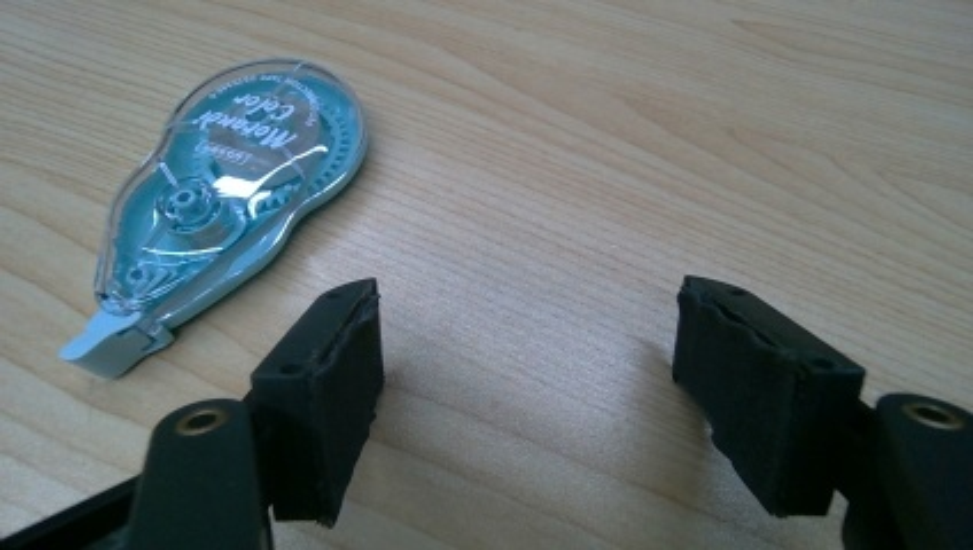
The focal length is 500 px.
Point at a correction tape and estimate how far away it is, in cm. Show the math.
Pixel: (258, 154)
Edges: (98, 307), (332, 74)
Size in the image = √((332 - 98)² + (307 - 74)²) = 330 px
Real size ≈ 8.2 cm
Depth = focal length × real size / size in the image = 500 × 8.2 / 330 = 12.4 cm
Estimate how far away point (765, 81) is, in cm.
15.8
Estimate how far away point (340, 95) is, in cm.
13.8
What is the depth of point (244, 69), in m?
0.139
